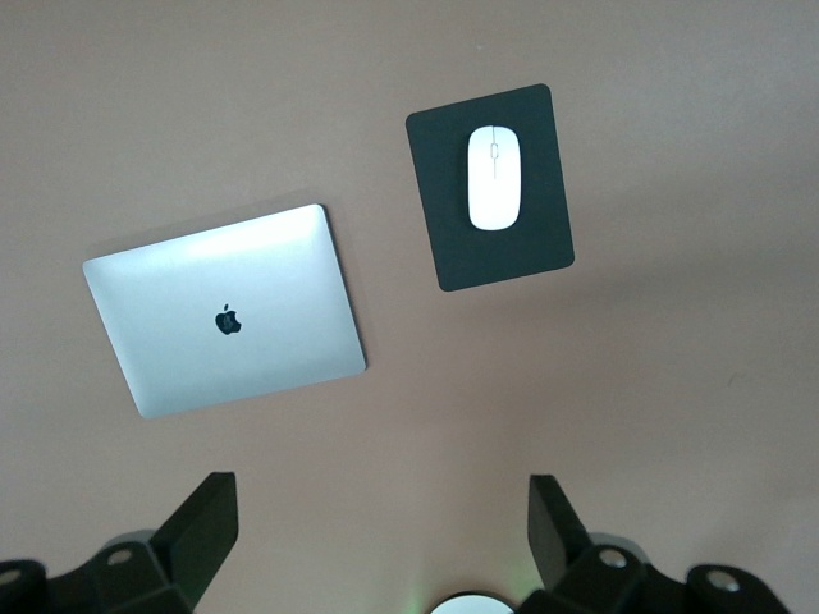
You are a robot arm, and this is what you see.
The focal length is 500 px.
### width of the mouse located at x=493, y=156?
5.8 centimeters

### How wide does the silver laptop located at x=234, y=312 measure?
21.1 centimeters

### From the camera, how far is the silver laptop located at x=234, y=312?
60.5 centimeters

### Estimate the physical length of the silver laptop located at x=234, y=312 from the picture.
30.2 centimeters

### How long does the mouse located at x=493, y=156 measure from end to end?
11.2 centimeters

